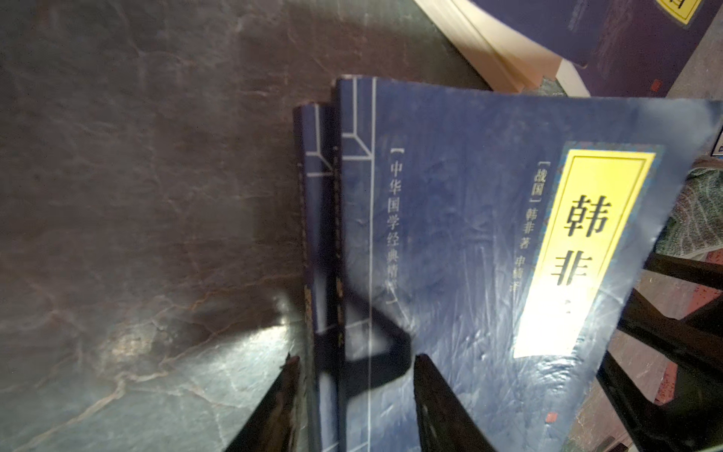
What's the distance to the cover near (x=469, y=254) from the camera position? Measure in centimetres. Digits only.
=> 10.0
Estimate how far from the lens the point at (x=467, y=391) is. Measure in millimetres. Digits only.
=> 121
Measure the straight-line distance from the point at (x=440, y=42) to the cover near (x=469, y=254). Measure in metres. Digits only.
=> 0.095
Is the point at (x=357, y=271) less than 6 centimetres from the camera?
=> No.
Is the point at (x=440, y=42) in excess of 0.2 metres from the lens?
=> No.
